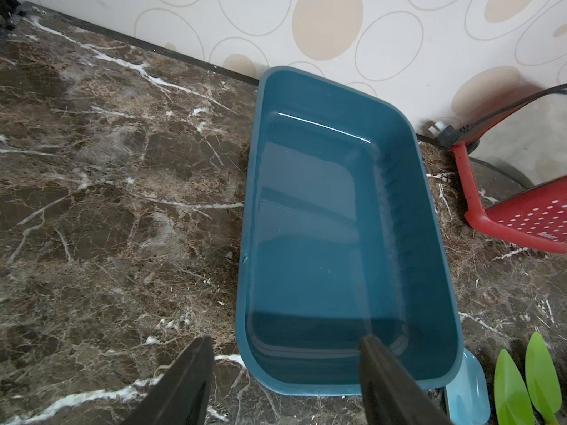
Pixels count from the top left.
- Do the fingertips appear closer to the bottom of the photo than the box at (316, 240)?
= yes
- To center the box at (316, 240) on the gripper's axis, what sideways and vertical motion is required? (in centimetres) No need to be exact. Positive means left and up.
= (-4, -9)
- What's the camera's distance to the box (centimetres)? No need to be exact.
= 32
